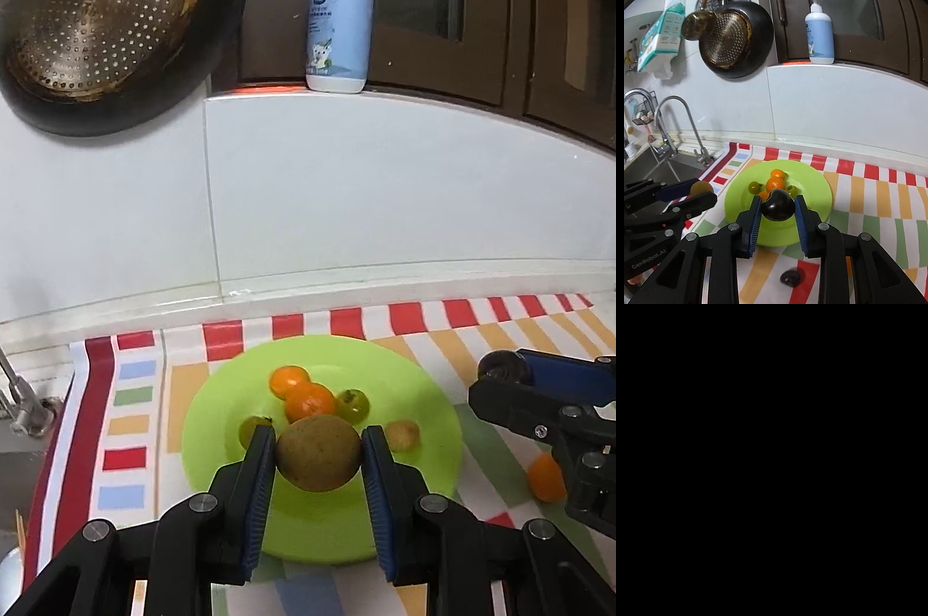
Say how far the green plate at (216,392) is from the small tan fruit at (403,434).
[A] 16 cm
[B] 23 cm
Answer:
[A] 16 cm
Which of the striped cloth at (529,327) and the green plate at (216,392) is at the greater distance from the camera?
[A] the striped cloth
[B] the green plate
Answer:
[A] the striped cloth
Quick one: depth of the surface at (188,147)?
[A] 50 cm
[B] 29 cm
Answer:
[B] 29 cm
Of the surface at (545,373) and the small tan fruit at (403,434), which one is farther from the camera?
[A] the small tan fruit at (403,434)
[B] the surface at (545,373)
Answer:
[A] the small tan fruit at (403,434)
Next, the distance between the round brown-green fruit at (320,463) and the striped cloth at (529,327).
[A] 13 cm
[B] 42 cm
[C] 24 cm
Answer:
[B] 42 cm
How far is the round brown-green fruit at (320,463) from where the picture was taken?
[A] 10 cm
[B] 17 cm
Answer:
[A] 10 cm
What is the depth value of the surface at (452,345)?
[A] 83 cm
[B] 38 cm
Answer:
[B] 38 cm
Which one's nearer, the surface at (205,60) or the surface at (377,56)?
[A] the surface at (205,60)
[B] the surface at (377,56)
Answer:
[A] the surface at (205,60)
